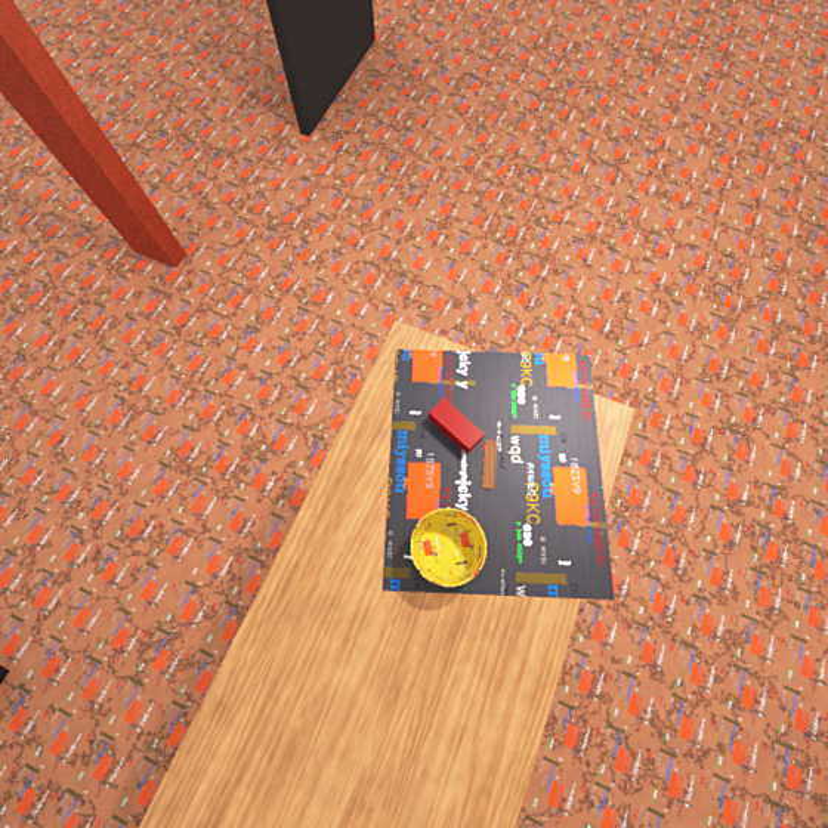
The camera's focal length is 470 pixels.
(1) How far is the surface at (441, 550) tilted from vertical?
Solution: ~90°
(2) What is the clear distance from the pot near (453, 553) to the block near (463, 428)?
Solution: ~4.7 inches
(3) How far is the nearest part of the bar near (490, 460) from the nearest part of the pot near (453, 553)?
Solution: ~3.0 inches
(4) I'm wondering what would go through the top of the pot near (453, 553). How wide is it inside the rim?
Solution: ~4.8 inches
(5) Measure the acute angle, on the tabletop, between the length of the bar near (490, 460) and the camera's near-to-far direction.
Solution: ~8°
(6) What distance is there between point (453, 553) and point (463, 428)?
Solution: ~8.9 inches
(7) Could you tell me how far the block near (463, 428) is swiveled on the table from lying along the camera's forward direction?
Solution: ~45°
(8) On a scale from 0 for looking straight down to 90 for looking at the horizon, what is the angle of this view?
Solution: ~20°
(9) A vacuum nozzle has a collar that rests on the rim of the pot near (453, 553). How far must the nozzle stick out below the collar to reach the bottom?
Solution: ~2.5 inches
